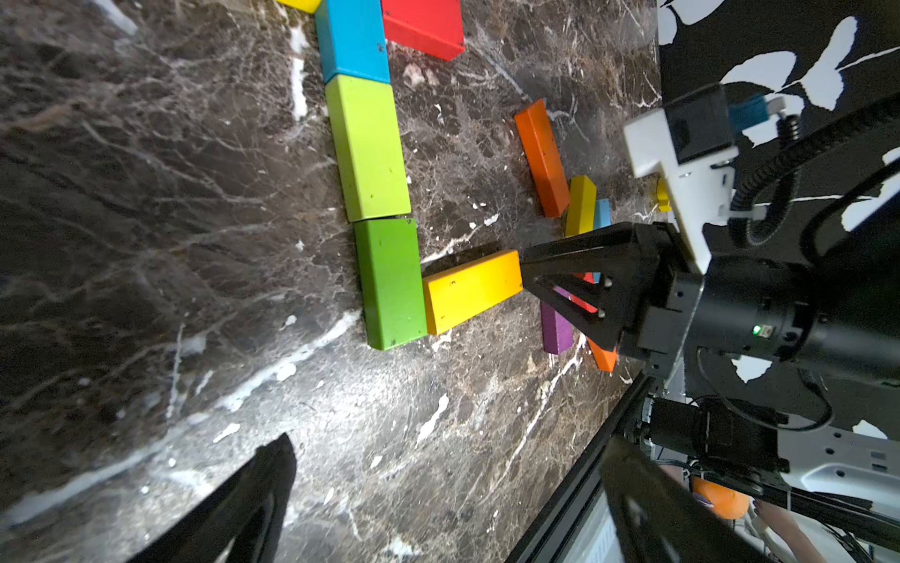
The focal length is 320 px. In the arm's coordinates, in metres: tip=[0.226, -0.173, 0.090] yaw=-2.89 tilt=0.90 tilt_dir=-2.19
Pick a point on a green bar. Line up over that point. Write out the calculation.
Green bar: pixel (392, 282)
Spot straight below the gripper: (330, 393)
Gap right in the image ≈ 0.024 m
Gap up in the image ≈ 0.050 m
Image right, in the arm's axes = (cos(yaw), sin(yaw)) = (cos(-2.89), sin(-2.89)) = (-0.969, -0.249)
Image up, in the arm's axes = (-sin(yaw), cos(yaw)) = (0.249, -0.969)
Move = gap right × image right + gap up × image up = 0.024 × (-0.969, -0.249) + 0.050 × (0.249, -0.969) = (-0.011, -0.054) m
New position = tip + move = (0.226, -0.173) + (-0.011, -0.054) = (0.215, -0.227) m
Distance to move = √((-0.011)² + (-0.054)²) = 0.055 m
Already lined up (within 0.02 m)? 0.055 ≥ 0.02, so no
